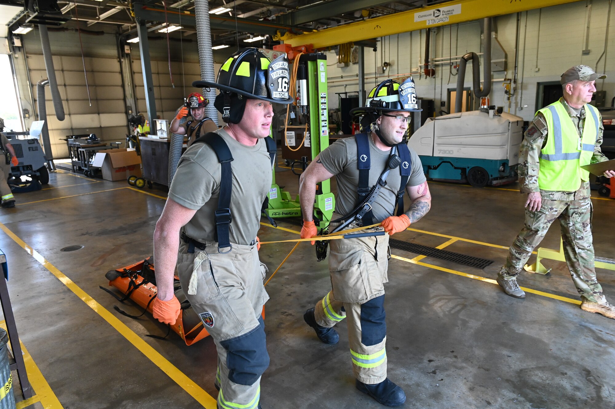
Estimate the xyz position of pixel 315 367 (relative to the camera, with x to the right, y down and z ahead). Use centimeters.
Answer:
(7, 130, 319)

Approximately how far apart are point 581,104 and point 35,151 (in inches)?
529

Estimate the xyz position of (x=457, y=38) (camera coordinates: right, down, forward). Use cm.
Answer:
(635, -702, 1697)

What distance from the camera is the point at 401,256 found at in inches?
222

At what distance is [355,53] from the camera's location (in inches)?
800

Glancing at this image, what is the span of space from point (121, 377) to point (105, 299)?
5.55 feet

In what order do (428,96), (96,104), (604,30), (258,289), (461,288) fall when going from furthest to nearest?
(96,104)
(428,96)
(604,30)
(461,288)
(258,289)

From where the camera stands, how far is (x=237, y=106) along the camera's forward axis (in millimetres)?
2027

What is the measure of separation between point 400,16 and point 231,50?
1903cm

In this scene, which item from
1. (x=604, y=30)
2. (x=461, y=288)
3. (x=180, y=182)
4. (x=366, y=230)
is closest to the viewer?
(x=180, y=182)

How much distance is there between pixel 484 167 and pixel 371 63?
1223 centimetres

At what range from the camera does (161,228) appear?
1.88 meters

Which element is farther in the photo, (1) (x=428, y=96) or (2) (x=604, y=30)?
(1) (x=428, y=96)

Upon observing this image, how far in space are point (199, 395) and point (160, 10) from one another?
11.2 meters

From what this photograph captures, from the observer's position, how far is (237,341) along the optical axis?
2057 millimetres

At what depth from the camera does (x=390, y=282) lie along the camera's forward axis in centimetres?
477

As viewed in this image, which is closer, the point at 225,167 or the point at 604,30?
the point at 225,167

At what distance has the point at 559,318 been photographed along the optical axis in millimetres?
3830

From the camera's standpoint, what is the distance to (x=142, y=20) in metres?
11.6

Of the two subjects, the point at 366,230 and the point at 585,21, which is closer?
the point at 366,230

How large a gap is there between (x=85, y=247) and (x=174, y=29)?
59.1 ft

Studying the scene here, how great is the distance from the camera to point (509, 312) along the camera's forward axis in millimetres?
3994

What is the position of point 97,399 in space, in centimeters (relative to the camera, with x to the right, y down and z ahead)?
(-153, 142, 292)
